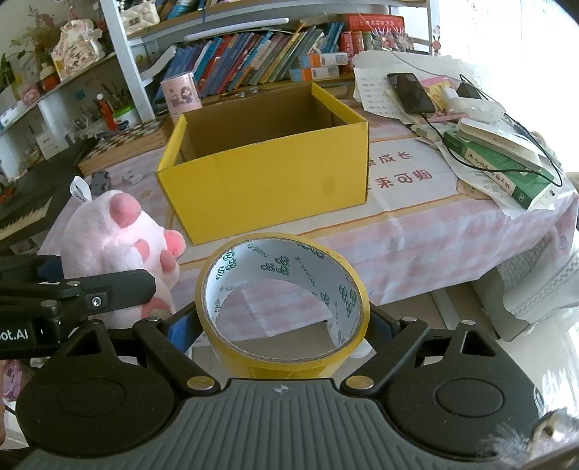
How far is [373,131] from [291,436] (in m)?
0.55

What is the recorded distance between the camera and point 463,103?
1.398ft

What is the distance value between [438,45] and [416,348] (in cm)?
95.6

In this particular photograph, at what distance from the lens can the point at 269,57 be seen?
0.69 m

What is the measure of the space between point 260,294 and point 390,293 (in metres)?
0.21

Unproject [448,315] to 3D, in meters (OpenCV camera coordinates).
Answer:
(0.672, 0.296, 0.889)

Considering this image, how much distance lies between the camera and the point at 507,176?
1.008 feet

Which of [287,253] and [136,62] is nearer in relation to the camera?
[287,253]

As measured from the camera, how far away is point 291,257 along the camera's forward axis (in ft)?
0.48

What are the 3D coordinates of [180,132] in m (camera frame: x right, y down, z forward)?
(-0.147, -0.162, 0.366)

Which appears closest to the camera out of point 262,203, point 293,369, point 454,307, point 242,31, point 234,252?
point 293,369

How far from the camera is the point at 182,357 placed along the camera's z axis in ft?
0.22

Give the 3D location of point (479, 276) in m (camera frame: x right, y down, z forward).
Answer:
(0.388, 0.071, 0.415)

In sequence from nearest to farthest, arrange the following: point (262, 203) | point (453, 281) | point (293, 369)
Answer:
point (293, 369)
point (262, 203)
point (453, 281)

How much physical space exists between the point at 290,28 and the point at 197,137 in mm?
542

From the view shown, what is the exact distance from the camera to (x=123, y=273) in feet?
0.38

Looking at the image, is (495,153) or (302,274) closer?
(302,274)

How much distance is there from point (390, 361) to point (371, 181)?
1.151ft

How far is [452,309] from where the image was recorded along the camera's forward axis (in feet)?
2.95

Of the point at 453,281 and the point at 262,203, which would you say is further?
the point at 453,281

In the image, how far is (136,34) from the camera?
50.6 centimetres

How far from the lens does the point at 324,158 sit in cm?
28.5

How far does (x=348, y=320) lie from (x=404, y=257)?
246mm
